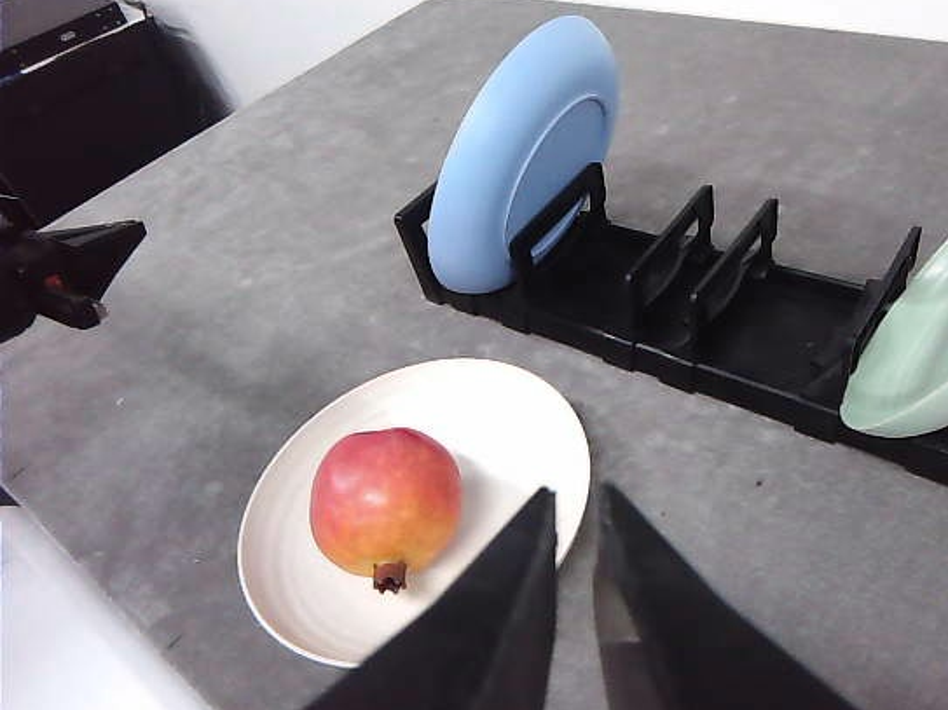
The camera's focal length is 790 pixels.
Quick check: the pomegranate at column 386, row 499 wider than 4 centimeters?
yes
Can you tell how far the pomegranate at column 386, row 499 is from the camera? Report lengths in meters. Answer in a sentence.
Seen from the camera, the pomegranate at column 386, row 499 lies at a depth of 0.397 meters.
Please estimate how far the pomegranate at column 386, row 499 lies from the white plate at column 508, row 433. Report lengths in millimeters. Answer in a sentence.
In the real scene, the pomegranate at column 386, row 499 and the white plate at column 508, row 433 are separated by 103 millimeters, point to point.
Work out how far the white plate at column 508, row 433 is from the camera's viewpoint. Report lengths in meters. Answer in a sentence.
From the lens, the white plate at column 508, row 433 is about 0.483 meters away.
